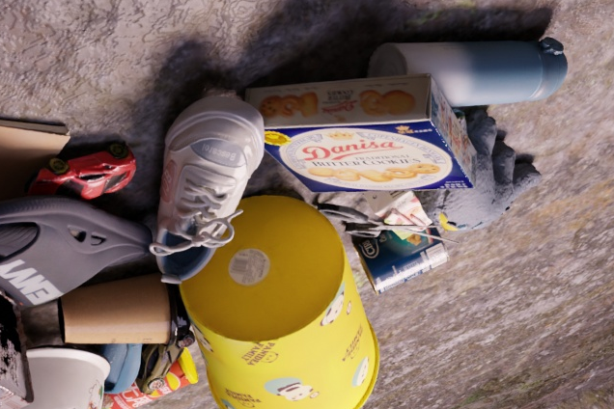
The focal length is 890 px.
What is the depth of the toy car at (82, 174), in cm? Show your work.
Edges: (27, 190), (136, 162)
Real size parallel to the image plane ≈ 10.3 cm
Size in the image = √((136 − 27)² + (190 − 162)²) = 113 px
Distance = focal length × real size ÷ size in the image = 890 × 10.3 ÷ 113 = 81.1 cm
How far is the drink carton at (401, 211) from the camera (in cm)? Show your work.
Edges: (362, 194), (431, 223)
Real size parallel to the image plane ≈ 9.3 cm
Size in the image = √((431 − 362)² + (223 − 194)²) = 75 px
Distance = focal length × real size ÷ size in the image = 890 × 9.3 ÷ 75 = 110.4 cm
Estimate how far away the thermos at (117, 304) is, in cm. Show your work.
Edges: (60, 308), (176, 308)
Real size parallel to the image plane ≈ 13.5 cm
Size in the image = 176 − 60 = 116 px
Distance = focal length × real size ÷ size in the image = 890 × 13.5 ÷ 116 = 103.6 cm
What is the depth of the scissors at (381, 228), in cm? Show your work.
Edges: (317, 208), (446, 241)
Real size parallel to the image plane ≈ 16.2 cm
Size in the image = √((446 − 317)² + (241 − 208)²) = 133 px
Distance = focal length × real size ÷ size in the image = 890 × 16.2 ÷ 133 = 108.4 cm
